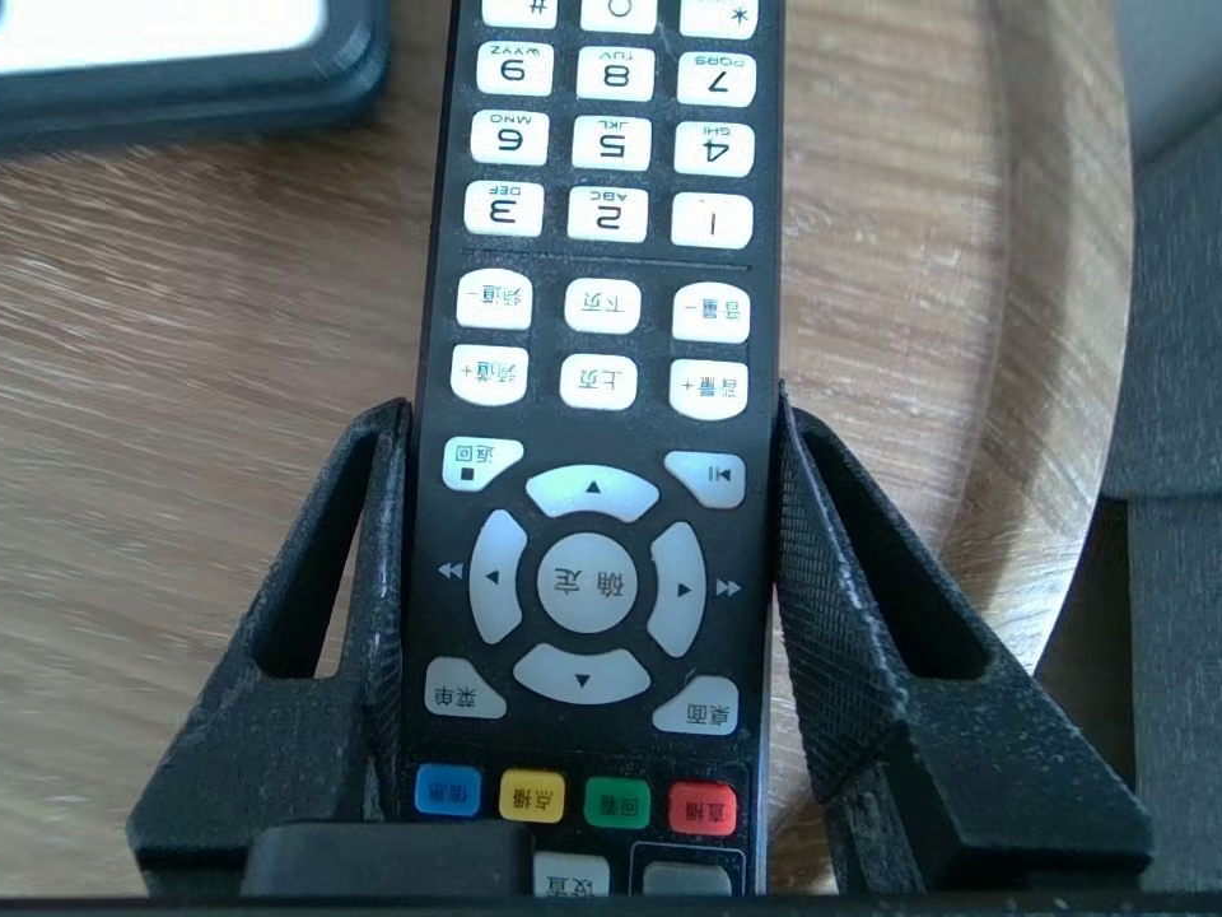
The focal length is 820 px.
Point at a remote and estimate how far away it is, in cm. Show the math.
Position in the image: (603, 305)
Edges: (410, 442), (772, 451)
Size in the image = √((772 − 410)² + (451 − 442)²) = 362 px
Physical size ≈ 4.2 cm
Depth = focal length × physical size / size in the image = 820 × 4.2 / 362 = 9.5 cm
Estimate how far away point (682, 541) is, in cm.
9.3
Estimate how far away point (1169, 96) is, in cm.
45.8
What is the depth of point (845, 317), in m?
0.16
